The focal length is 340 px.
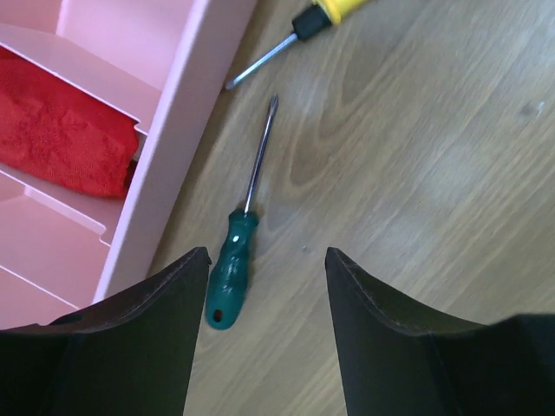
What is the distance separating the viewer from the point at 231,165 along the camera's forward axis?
0.721 ft

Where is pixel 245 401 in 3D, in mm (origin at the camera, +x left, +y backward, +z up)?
(29, -288, -162)

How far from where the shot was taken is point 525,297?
0.217 meters

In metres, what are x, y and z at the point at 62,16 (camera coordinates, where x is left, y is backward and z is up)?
(0.131, -0.202, 0.117)

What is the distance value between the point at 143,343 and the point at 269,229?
0.153 meters

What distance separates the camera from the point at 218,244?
241 mm

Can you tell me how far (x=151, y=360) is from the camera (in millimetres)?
86

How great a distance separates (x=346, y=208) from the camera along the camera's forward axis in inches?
8.53

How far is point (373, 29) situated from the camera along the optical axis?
7.12 inches

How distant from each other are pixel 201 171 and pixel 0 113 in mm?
106

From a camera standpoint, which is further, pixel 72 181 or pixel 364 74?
pixel 364 74

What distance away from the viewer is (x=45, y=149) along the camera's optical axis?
0.158 meters

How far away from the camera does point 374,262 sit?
0.226 metres

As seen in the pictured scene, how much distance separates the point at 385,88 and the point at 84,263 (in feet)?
0.710

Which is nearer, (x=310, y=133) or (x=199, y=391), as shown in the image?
(x=310, y=133)

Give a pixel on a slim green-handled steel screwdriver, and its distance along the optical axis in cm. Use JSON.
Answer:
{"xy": [232, 277], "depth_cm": 22.2}

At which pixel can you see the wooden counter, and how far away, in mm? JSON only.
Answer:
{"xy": [416, 173], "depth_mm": 202}

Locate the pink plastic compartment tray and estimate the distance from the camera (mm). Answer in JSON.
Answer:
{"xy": [166, 121], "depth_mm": 131}

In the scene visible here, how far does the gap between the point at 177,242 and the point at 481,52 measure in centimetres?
22.0
